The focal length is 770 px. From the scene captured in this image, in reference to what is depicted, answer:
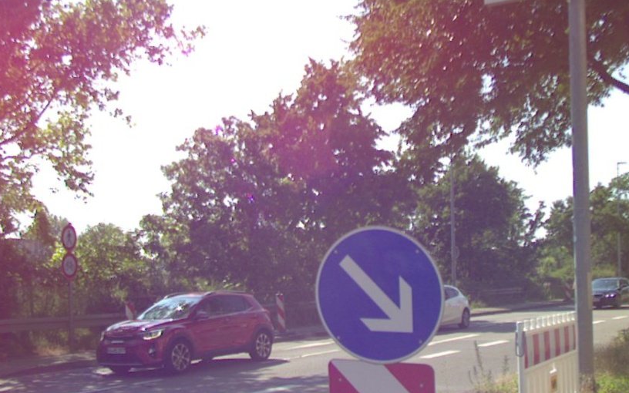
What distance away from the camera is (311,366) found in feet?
50.4

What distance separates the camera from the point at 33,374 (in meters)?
15.1

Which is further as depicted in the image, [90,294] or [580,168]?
[90,294]

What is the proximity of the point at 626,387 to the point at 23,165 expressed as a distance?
17.6 meters

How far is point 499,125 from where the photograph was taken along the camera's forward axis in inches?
763

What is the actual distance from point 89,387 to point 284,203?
16260 millimetres

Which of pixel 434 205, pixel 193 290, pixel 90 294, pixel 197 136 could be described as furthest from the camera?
pixel 434 205

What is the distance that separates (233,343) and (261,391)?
3.81 m

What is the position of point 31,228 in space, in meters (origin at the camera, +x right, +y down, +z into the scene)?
(-9.16, 1.00, 24.50)

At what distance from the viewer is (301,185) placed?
35031 mm

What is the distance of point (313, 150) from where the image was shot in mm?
30673

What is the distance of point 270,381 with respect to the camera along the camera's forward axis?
42.2 ft

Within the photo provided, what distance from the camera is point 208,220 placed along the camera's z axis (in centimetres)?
3127

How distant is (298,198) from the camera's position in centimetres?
2884

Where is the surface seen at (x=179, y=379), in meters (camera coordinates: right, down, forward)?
(-2.48, 3.27, 13.82)

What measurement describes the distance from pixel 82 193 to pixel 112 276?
2.57 metres

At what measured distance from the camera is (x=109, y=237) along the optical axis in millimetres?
23524

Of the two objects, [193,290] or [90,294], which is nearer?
[90,294]

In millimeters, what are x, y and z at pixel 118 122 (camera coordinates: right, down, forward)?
(-5300, -1934, 20733)

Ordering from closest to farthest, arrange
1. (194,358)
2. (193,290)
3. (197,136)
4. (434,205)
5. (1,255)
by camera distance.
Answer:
(194,358)
(1,255)
(193,290)
(197,136)
(434,205)

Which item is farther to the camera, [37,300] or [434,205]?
[434,205]

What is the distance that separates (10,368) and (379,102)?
10.00 metres

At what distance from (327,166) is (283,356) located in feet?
49.0
